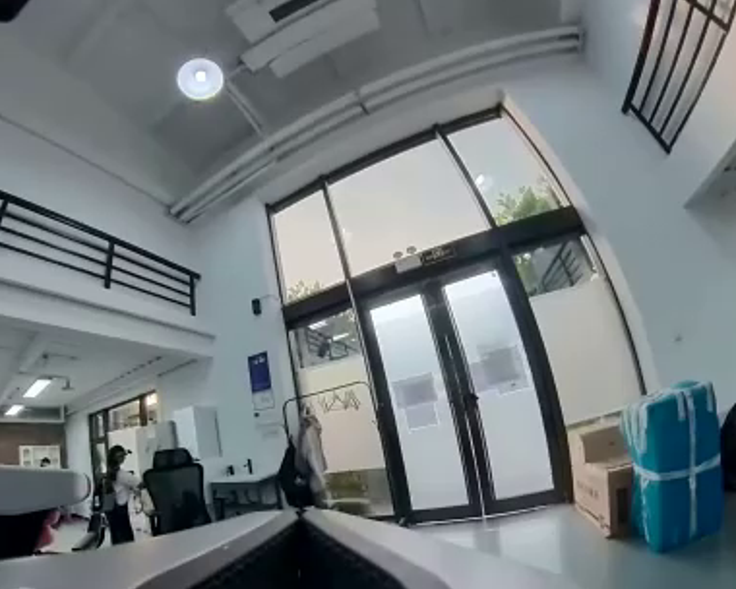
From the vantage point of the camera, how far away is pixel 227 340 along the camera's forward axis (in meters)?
3.213

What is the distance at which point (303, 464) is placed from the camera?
2292mm

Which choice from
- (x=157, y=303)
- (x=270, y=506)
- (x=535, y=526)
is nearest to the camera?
(x=535, y=526)

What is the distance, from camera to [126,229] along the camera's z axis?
9.315ft

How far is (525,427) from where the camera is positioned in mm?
2313

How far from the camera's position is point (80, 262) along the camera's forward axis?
84.56 inches

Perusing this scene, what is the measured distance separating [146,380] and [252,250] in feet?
8.517

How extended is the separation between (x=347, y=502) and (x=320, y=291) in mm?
2295

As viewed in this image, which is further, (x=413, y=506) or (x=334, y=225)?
(x=334, y=225)

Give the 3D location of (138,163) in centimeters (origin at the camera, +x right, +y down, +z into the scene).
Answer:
(-295.1, -197.4, 322.1)

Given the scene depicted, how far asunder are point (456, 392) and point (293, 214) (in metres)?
2.981

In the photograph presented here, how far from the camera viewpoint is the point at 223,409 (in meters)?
2.921

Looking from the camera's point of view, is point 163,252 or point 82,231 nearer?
point 82,231

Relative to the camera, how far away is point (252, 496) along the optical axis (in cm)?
230.5

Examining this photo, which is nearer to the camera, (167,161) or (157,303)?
(157,303)

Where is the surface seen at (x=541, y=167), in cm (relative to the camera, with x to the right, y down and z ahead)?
(186.9, -140.6, 306.0)

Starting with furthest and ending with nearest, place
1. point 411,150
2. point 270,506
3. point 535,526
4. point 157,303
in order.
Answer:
point 411,150, point 157,303, point 270,506, point 535,526

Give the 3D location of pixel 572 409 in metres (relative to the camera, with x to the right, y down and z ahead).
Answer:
(1.815, 0.883, 2.249)

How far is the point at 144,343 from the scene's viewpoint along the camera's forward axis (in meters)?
2.371

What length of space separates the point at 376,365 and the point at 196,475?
76.93 inches

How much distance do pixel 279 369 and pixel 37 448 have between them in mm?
6505

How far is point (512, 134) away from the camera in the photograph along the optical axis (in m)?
3.309

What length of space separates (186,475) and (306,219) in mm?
3231
